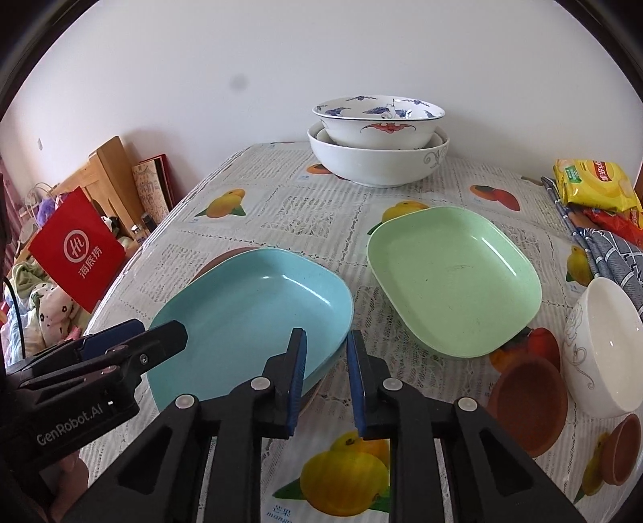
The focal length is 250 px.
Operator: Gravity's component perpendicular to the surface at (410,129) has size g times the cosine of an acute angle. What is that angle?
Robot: 69 deg.
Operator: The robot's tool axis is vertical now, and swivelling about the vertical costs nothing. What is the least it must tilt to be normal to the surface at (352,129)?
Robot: 76 deg.
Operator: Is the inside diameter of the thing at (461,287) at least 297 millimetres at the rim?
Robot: No.
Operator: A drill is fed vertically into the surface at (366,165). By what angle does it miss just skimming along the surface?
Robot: 18 deg.
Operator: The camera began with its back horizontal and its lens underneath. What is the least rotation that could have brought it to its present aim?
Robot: 43 deg.
